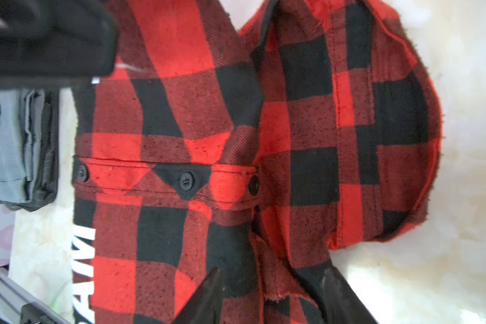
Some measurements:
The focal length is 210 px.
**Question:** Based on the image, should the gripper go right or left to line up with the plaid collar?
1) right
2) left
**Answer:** 1

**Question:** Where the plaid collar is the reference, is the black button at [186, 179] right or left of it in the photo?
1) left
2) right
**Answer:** 1

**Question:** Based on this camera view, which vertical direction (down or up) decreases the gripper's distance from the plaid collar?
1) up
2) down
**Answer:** 1

